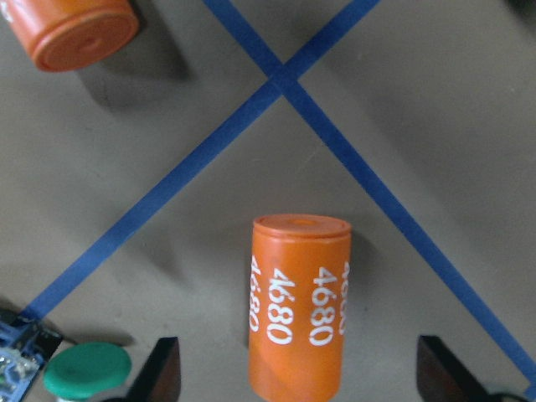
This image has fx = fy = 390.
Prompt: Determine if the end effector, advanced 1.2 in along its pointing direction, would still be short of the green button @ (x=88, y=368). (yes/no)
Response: no

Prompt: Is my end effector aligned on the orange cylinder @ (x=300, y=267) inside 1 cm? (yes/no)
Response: no

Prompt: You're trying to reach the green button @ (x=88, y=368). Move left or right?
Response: Left.

